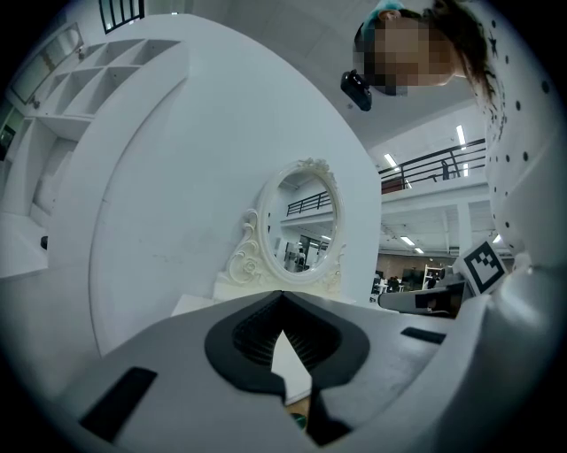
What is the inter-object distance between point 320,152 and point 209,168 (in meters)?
0.683

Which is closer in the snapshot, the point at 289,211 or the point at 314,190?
the point at 289,211

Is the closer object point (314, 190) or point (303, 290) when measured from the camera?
point (303, 290)

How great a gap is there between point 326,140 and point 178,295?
1259 mm

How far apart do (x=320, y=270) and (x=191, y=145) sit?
90.3 centimetres

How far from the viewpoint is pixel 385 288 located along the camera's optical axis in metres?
4.695

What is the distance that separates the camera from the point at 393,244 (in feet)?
16.366

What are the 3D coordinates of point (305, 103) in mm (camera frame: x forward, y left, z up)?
(803, -172, 945)

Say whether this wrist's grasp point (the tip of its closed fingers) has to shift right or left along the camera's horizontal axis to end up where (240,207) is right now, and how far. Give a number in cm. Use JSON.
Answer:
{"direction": "left", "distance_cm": 19.4}

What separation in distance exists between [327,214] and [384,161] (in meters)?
5.975

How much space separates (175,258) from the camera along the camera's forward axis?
449 millimetres

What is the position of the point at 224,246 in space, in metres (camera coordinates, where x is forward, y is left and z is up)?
(0.535, 0.244, -0.081)

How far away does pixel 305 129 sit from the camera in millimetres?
770

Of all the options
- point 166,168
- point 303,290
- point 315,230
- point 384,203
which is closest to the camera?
point 166,168

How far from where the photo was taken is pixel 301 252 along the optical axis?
710mm

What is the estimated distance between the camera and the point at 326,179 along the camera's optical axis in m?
0.767

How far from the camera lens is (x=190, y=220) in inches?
18.98

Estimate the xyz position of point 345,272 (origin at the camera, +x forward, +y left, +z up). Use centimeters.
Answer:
(83.8, -43.0, -31.2)

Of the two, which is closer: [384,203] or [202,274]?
[202,274]

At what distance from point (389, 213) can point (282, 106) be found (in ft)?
11.489

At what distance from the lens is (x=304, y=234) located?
2.388ft

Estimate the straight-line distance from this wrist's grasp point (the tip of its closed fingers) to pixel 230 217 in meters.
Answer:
0.510

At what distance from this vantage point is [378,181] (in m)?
1.208

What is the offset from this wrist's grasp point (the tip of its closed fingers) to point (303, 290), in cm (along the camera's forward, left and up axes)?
(54.2, -9.9, -27.6)

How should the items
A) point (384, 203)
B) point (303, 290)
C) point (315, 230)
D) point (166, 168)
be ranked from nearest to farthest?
1. point (166, 168)
2. point (303, 290)
3. point (315, 230)
4. point (384, 203)

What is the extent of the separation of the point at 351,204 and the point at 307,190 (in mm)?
389

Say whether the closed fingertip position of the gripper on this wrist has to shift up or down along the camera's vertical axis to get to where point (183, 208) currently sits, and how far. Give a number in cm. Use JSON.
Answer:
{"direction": "up", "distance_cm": 13.1}
